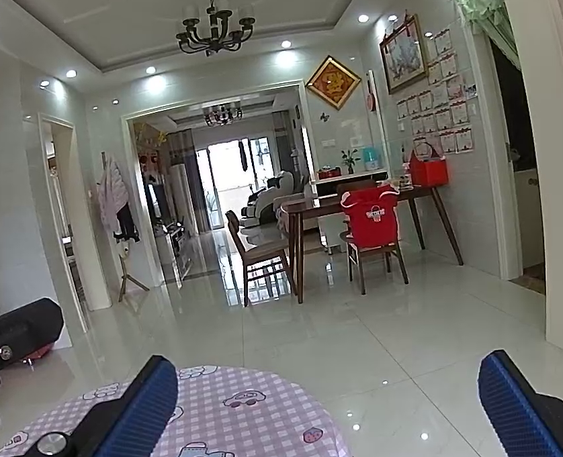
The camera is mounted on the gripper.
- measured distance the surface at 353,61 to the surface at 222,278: 2.96 metres.
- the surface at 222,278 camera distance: 4.52 metres.
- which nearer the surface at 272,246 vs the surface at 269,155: The surface at 272,246.
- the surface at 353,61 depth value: 4.66 metres.
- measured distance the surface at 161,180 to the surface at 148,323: 2.28 metres.
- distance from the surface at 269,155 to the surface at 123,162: 1.87 metres.
